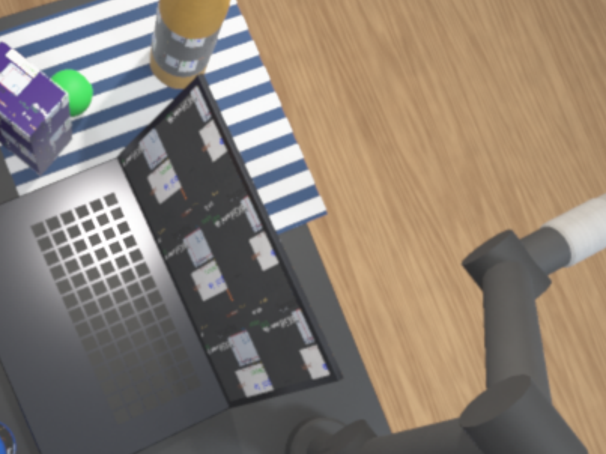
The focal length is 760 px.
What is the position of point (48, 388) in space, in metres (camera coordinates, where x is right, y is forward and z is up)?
(-0.301, 0.867, -0.191)

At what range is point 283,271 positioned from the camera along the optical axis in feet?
2.555

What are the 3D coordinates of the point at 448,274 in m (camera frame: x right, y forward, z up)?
(0.320, 1.748, -0.107)

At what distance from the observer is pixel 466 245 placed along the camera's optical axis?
177.2 cm

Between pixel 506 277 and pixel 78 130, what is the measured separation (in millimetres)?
537

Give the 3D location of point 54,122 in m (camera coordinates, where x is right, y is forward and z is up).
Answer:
(-0.271, 0.818, 0.115)

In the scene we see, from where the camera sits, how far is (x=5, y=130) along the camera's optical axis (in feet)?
2.701

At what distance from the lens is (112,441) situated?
875 mm

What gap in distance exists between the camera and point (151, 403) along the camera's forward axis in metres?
0.895

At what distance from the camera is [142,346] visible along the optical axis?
2.971 ft

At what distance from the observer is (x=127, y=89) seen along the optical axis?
0.973m

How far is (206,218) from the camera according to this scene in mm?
844

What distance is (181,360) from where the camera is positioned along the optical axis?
3.000 feet
